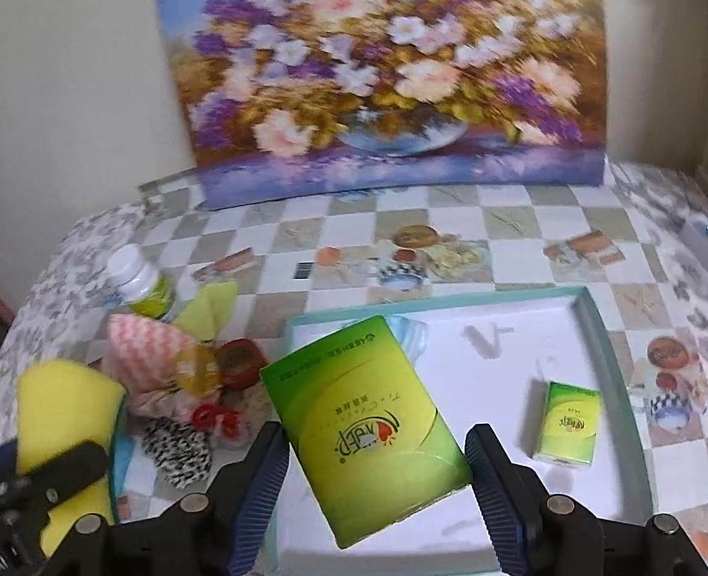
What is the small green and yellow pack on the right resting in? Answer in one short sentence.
It is resting in the white tray with the teal rim.
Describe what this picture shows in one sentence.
A robot gripper is at a green and yellow pack above a white tray on a patterned tablecloth, with assorted items to the left and a floral painting behind.
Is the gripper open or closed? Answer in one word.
Open
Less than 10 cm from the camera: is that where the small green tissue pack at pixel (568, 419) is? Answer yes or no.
No
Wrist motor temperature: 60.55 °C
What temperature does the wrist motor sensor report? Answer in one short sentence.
The wrist motor temperature is 60.55 °C.
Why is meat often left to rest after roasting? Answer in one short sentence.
Resting helps the meat keep its juices when it is cut.
